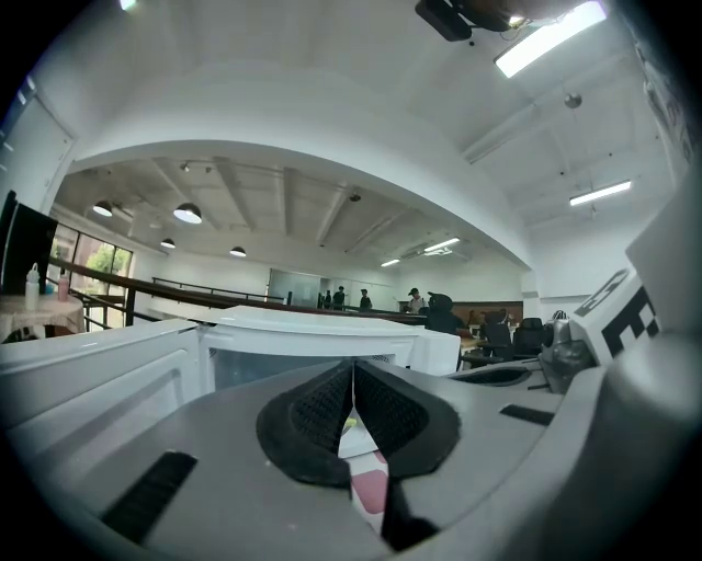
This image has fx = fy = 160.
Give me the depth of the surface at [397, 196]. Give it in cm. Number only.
158.2
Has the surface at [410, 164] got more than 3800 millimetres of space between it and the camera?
No
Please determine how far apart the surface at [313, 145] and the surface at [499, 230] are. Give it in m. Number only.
2.996
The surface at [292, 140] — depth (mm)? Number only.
1110
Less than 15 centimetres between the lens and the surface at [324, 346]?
No
